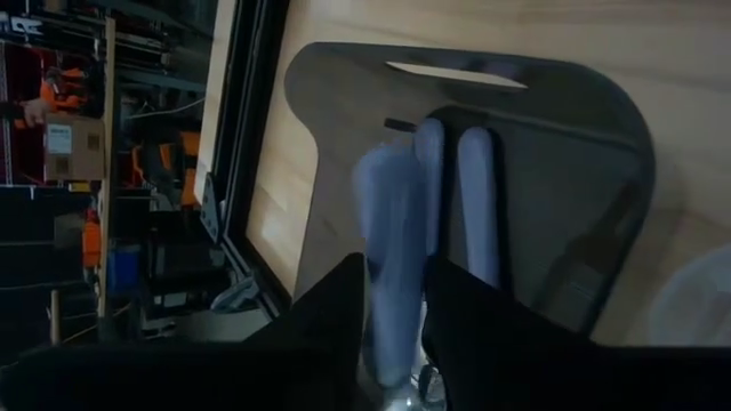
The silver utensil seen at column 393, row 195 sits 24 millimeters from the gripper's fingertips.
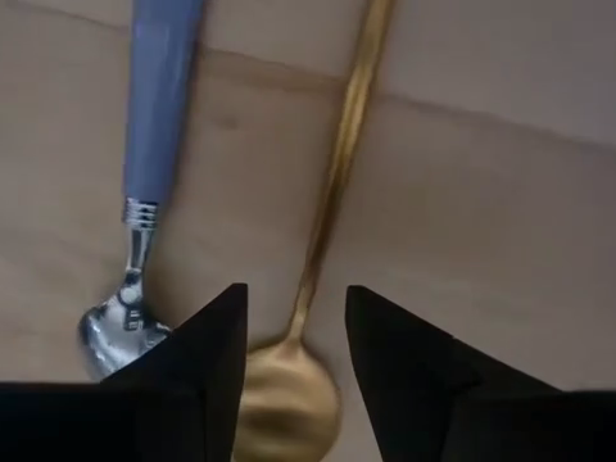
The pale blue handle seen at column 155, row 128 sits 63 millimeters from the gripper's fingertips.
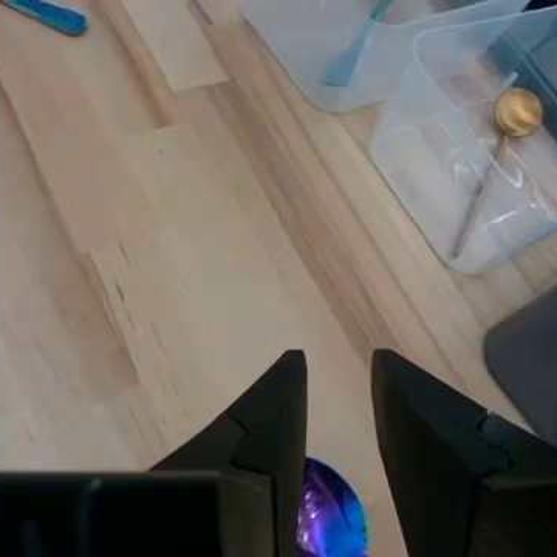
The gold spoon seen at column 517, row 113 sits 358 millimeters from the gripper's fingertips.
